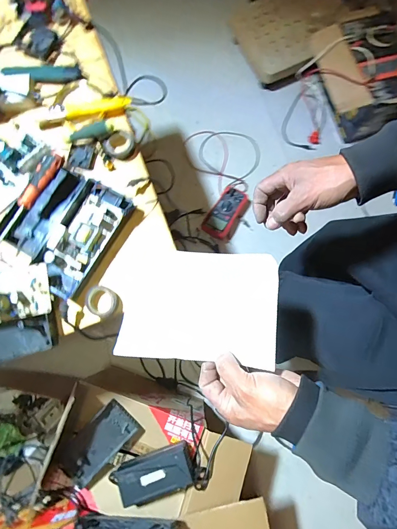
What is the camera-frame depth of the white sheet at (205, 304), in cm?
36.0
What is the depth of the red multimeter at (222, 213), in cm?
104.4
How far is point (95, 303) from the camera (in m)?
0.448
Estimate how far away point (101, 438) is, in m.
0.655
